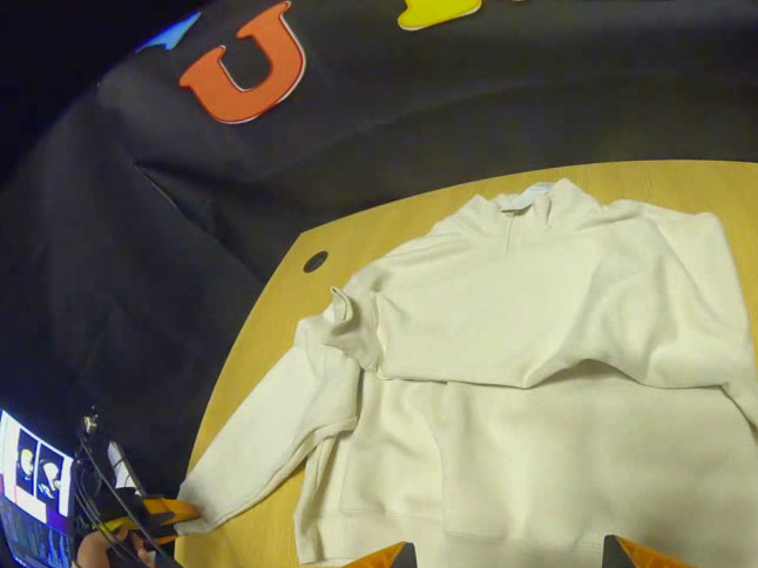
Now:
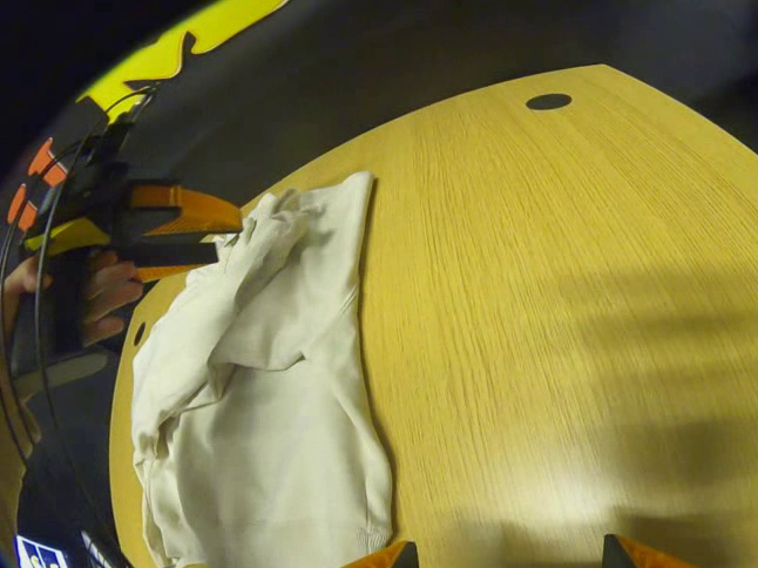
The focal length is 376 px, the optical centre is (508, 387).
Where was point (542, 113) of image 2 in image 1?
out of view
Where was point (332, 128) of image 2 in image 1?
[637, 142]
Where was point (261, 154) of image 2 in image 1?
[554, 134]
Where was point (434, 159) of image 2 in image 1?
out of view
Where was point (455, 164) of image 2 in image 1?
out of view
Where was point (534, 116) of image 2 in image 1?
out of view
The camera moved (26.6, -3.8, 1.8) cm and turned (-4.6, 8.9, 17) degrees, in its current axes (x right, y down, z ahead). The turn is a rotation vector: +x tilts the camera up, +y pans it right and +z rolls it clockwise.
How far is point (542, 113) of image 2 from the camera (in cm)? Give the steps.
Same point in image 1: out of view, so can't triangulate
Estimated depth ≈ 31.9 cm
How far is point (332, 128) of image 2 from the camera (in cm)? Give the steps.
Same point in image 1: (637, 142)
Lens distortion: too large to triangulate
Estimated depth ≈ 39.8 cm
